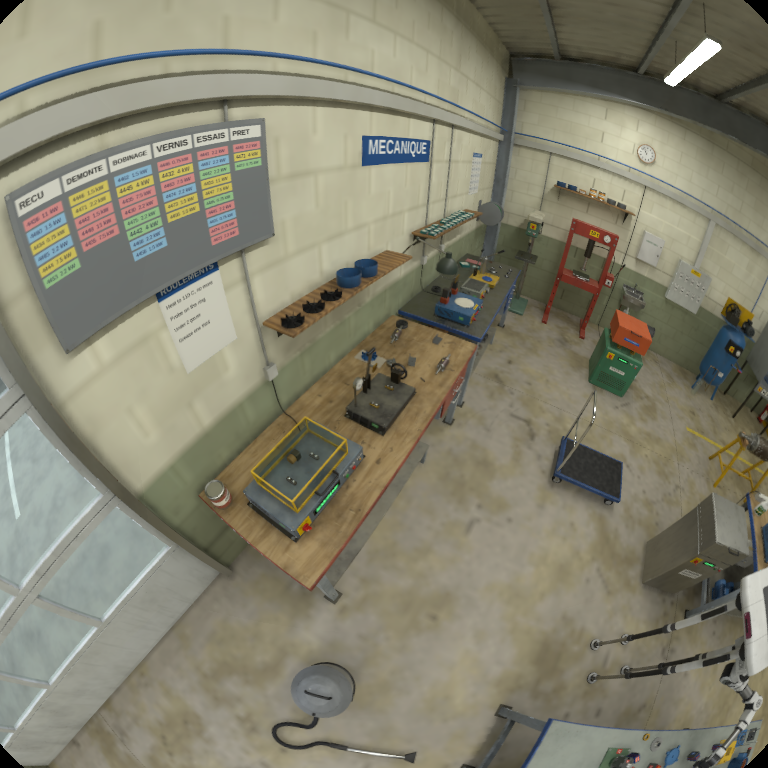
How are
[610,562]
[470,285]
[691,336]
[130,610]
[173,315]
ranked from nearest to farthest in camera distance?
[173,315]
[130,610]
[610,562]
[470,285]
[691,336]

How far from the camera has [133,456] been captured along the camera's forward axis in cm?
103.8

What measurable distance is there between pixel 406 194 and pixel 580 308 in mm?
4124

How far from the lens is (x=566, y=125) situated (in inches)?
118.48

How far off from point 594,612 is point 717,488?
104.56 inches

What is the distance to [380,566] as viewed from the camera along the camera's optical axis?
2.035 metres

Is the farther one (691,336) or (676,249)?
(691,336)

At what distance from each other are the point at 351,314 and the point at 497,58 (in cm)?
414.2

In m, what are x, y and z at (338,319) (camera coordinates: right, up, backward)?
(-0.307, 0.435, -2.095)

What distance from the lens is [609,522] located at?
2186 mm

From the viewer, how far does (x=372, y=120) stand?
1.451 m

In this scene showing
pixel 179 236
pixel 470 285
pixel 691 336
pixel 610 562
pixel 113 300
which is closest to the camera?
pixel 113 300

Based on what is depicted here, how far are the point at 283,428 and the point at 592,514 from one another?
2.680m

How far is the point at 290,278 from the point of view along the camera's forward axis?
1.542 metres

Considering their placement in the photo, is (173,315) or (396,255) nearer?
(173,315)

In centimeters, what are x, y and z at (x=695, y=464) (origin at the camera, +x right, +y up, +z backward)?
(392.4, -101.4, -252.4)

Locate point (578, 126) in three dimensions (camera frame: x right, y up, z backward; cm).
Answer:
(284.3, 376.3, -291.8)

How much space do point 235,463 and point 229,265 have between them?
105.9 centimetres

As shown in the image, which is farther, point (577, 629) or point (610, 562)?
point (610, 562)

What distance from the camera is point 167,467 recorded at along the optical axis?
4.039 ft

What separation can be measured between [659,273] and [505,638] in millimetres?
5354

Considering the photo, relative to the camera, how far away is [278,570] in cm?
195.6

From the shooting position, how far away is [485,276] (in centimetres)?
336.1
